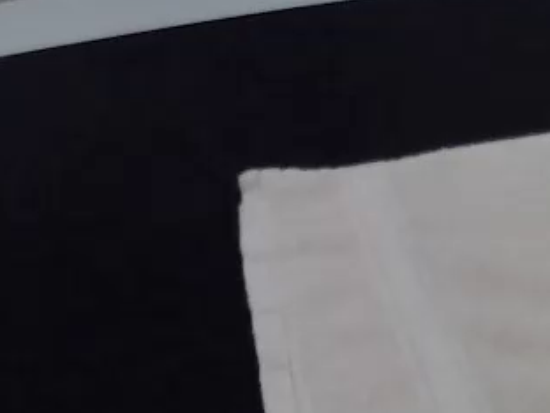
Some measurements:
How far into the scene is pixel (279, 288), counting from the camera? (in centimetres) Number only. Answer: 48.3
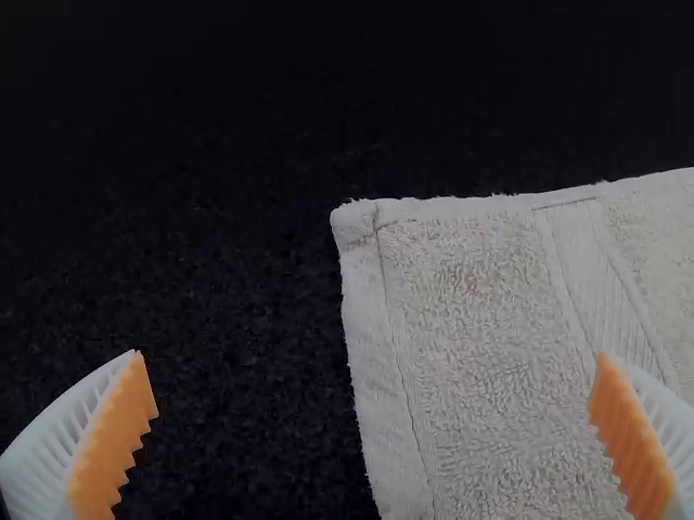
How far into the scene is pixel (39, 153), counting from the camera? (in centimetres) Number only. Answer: 18.4
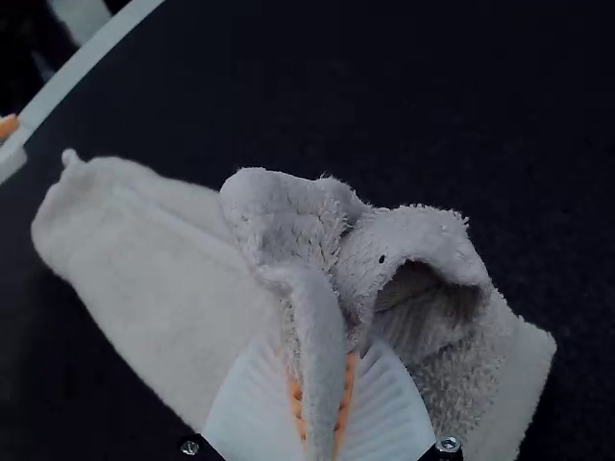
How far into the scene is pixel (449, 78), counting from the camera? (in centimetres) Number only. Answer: 28.1
